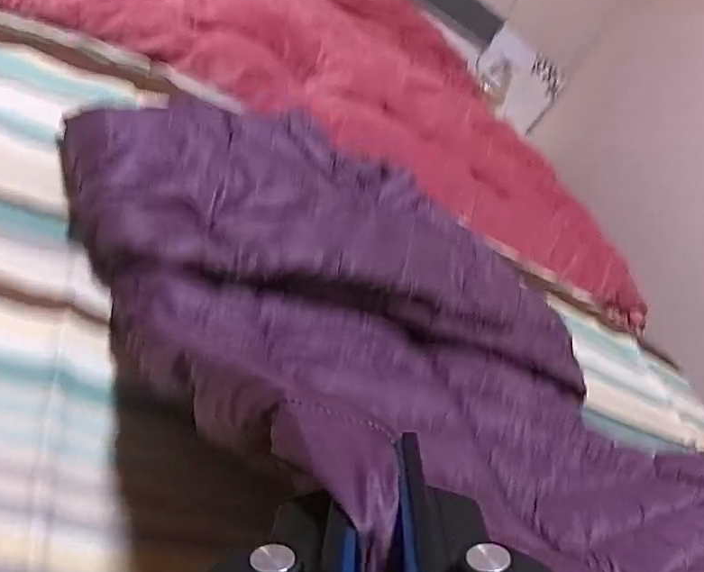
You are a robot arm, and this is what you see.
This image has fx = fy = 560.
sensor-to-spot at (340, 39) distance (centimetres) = 120.6
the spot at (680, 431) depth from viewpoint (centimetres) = 74.7
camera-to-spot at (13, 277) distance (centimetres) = 26.1
